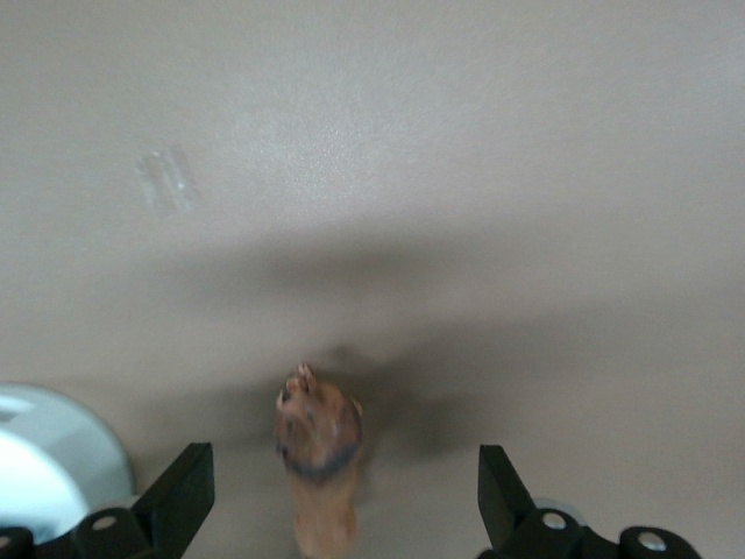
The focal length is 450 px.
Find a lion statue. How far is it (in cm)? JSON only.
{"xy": [317, 461], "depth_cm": 16.4}
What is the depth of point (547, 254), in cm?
22.6
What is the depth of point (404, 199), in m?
0.216
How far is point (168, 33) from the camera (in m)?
0.196
